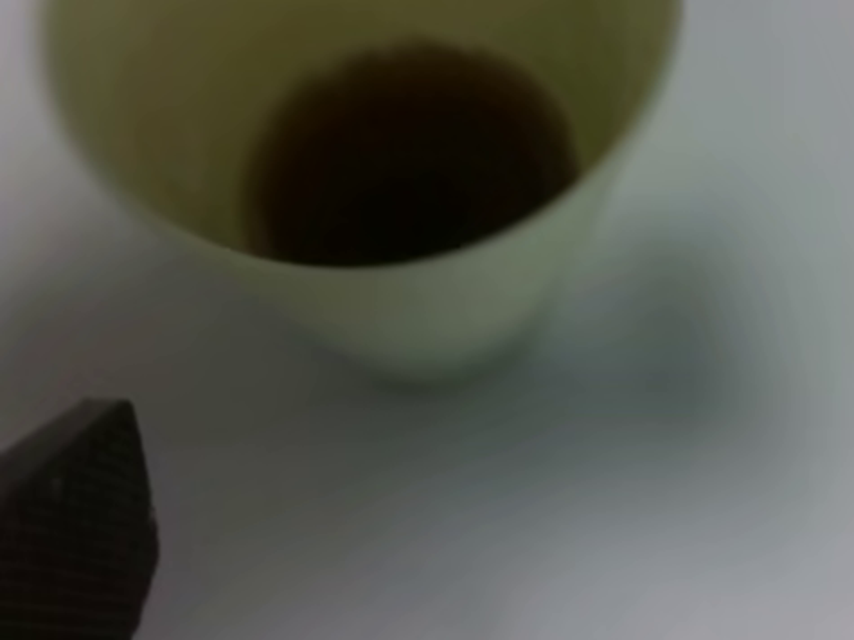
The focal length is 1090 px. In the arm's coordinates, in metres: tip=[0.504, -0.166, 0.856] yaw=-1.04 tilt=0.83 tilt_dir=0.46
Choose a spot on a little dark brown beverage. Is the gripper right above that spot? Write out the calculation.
Little dark brown beverage: at (405, 157)
Spot straight below the gripper: (541, 585)
Gap right in the image ≈ -0.028 m
Gap up in the image ≈ 0.079 m
Image right, in the arm's axes = (cos(yaw), sin(yaw)) = (cos(-1.04), sin(-1.04)) = (0.506, -0.862)
Image up, in the arm's axes = (-sin(yaw), cos(yaw)) = (0.862, 0.506)
Move = gap right × image right + gap up × image up = -0.028 × (0.506, -0.862) + 0.079 × (0.862, 0.506) = (0.054, 0.064) m
Target = tip + move = (0.504, -0.166) + (0.054, 0.064) = (0.558, -0.102) m
Length of the move = √(0.054² + 0.064²) = 0.084 m
Lined up (within 0.02 m)? 0.084 ≥ 0.02, so no
